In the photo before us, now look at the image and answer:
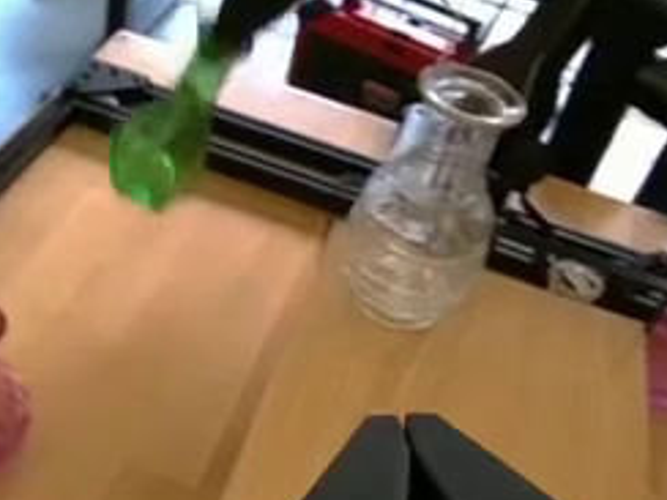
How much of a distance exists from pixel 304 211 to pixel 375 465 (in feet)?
2.270

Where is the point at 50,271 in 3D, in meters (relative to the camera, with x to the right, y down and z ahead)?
(-0.210, 0.017, 0.651)

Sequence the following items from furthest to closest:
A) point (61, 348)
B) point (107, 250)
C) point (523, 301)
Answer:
1. point (107, 250)
2. point (61, 348)
3. point (523, 301)

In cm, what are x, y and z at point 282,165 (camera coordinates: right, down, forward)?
(-4.6, -7.5, 80.1)

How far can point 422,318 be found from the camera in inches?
18.45

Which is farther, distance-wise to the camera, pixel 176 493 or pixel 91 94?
pixel 91 94

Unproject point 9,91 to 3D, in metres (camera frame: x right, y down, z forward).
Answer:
(-0.832, -0.404, 2.269)

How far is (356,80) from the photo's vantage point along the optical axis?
214.2 cm

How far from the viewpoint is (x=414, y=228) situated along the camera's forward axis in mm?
441

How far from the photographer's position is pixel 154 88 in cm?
83.8

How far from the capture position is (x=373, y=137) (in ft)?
2.861

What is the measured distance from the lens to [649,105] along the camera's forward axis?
101.3 centimetres

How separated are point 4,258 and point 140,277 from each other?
0.330 feet

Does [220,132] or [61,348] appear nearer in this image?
[61,348]

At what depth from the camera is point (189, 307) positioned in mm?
658

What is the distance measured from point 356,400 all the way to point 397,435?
1.100ft

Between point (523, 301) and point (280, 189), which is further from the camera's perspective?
point (280, 189)

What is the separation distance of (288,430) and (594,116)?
77.3 cm

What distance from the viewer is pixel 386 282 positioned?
45.3 centimetres

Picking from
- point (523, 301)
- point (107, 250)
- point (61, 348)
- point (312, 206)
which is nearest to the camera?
point (523, 301)

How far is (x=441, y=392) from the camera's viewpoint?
444 millimetres

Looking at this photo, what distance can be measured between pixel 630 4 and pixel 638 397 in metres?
0.631

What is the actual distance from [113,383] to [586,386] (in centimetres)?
30.6
